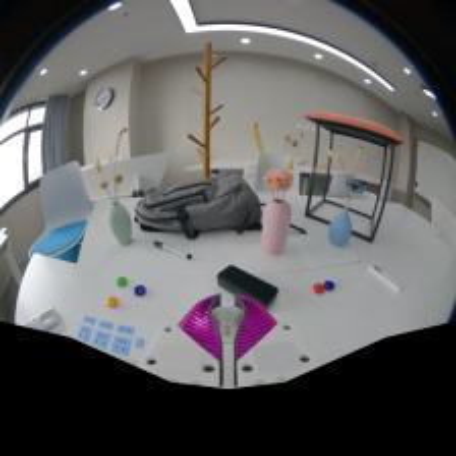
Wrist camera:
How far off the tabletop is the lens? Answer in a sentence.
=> It's 30.5 centimeters up.
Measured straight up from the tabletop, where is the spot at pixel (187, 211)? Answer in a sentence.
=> It's 9.0 centimeters up.
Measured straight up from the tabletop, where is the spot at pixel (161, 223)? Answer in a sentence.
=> It's 4.5 centimeters up.
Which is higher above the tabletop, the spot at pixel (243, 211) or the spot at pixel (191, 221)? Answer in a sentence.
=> It's the spot at pixel (243, 211).
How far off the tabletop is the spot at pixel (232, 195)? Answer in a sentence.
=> Its height is 12.5 centimeters.
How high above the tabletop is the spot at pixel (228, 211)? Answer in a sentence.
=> It's 8.3 centimeters up.
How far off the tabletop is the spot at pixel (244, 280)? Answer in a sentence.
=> Its height is 3.5 centimeters.
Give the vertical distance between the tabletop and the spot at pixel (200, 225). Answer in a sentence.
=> Its height is 4.0 centimeters.
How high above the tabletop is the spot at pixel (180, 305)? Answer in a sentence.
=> Its height is 0.0 centimeters.
